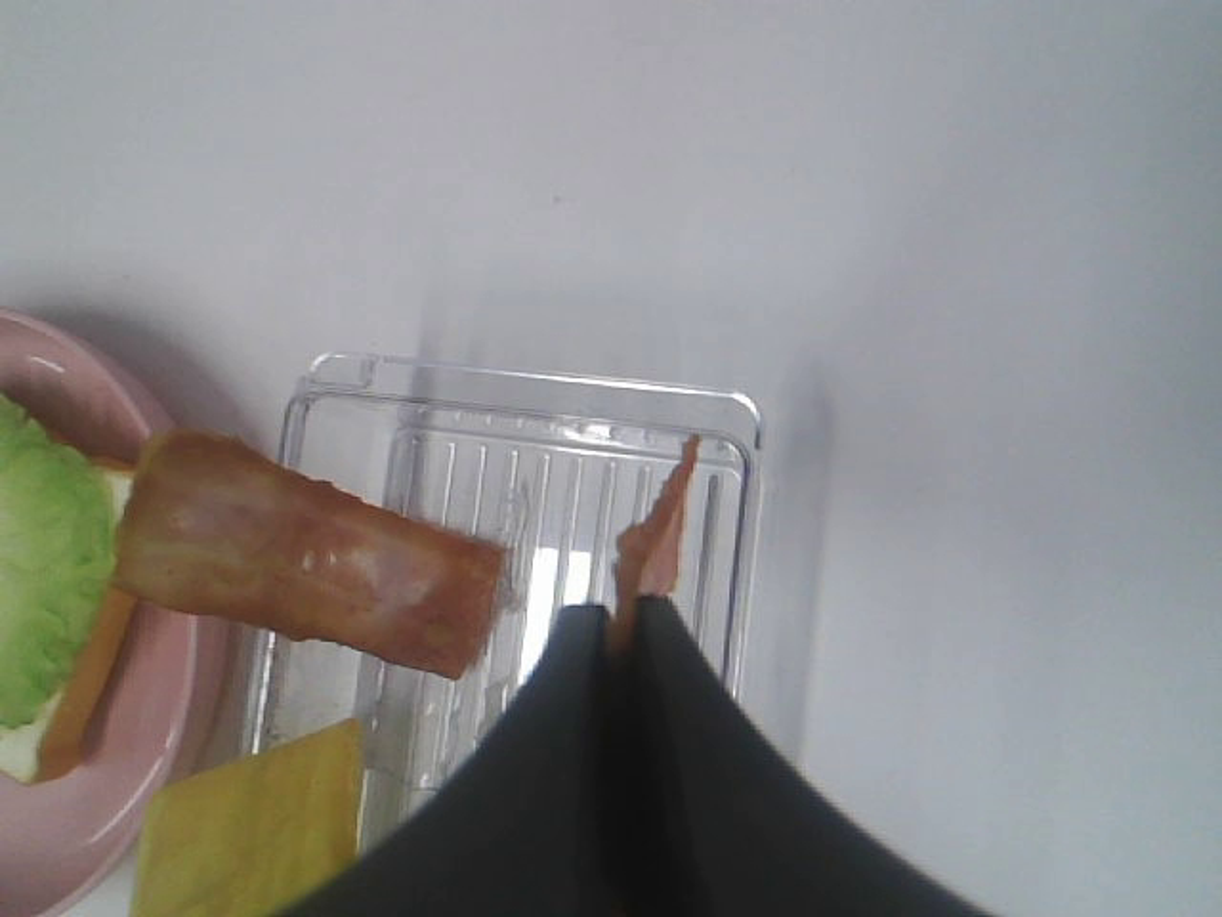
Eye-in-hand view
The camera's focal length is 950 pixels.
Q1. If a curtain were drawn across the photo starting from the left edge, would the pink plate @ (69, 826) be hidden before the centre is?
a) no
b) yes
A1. b) yes

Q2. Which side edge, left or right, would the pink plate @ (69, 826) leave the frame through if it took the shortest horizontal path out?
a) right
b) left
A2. b) left

